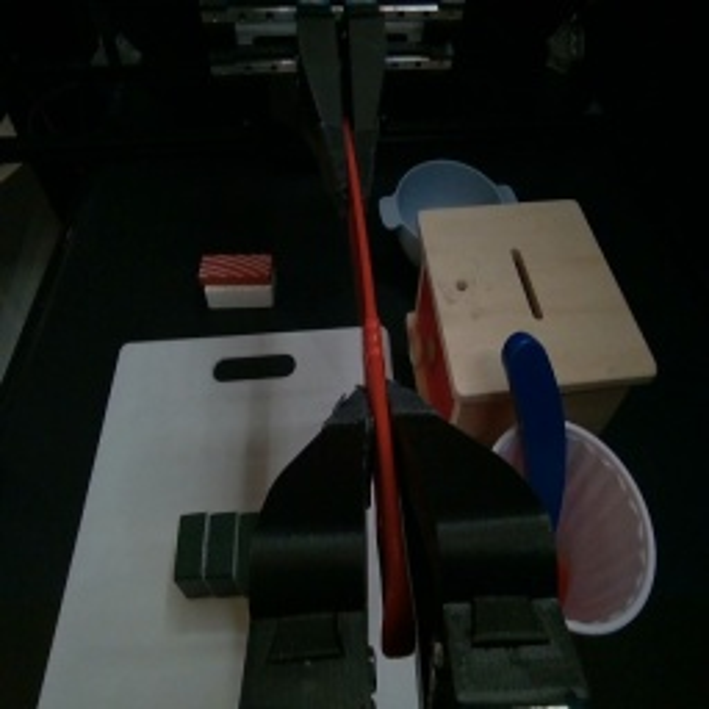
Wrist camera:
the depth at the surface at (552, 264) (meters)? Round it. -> It's 0.34 m away.
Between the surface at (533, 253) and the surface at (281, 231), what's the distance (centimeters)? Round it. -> Approximately 29 cm.
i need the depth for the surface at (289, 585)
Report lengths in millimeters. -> Approximately 71 mm.
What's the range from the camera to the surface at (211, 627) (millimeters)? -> 318 mm or so.
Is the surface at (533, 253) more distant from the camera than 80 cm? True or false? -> False
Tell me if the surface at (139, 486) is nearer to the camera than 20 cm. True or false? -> False
